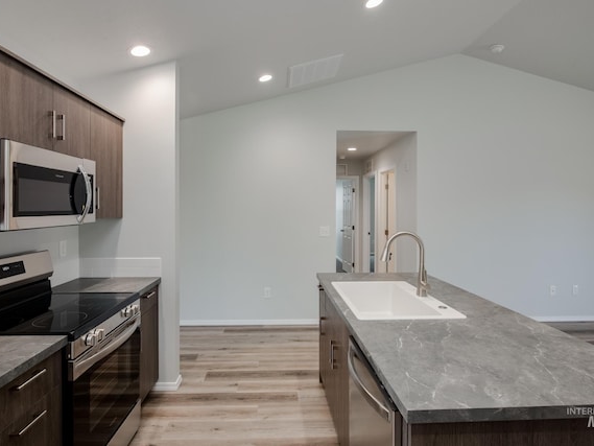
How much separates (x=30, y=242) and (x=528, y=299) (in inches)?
195

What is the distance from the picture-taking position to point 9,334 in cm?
149

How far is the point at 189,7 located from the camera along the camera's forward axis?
208cm

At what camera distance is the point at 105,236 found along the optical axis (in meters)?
2.72

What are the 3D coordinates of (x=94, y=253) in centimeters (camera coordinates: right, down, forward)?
(-148, 22, 271)

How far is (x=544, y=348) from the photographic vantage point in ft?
3.97

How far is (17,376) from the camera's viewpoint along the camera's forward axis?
1214mm

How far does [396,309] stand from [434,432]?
133 cm

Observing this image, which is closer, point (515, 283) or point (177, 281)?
point (177, 281)

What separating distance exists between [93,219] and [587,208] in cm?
520

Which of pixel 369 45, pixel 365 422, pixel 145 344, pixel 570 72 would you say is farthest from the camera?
pixel 570 72

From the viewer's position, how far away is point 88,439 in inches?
62.8

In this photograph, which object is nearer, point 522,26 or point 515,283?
point 522,26

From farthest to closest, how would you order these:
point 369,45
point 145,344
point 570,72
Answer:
point 570,72 > point 369,45 > point 145,344

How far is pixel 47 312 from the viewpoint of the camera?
1792mm

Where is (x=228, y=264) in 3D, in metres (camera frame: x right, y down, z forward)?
(-0.81, 0.49, 4.31)

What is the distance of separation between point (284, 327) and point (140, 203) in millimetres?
2269

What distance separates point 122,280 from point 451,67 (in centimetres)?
419

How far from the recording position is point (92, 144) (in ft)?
7.51

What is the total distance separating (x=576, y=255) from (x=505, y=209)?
1052 millimetres

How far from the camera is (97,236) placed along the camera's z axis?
2716 mm

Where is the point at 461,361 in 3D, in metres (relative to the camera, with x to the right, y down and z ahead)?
(0.51, 0.43, 1.11)

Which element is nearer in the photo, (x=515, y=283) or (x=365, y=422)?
(x=365, y=422)
